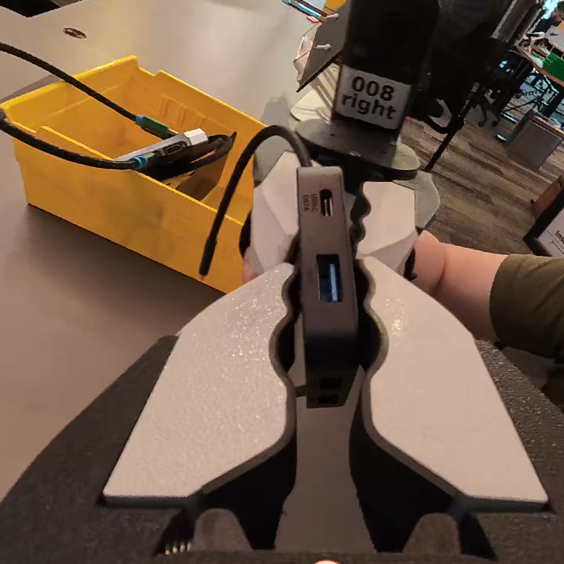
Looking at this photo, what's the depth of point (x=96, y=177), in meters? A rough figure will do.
0.40 meters
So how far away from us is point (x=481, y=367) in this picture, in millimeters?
82 millimeters
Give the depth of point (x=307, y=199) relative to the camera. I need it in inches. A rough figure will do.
5 inches
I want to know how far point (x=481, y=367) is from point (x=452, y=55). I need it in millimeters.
2196 millimeters
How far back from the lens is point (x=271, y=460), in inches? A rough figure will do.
3 inches
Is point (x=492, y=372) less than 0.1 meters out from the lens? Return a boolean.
True
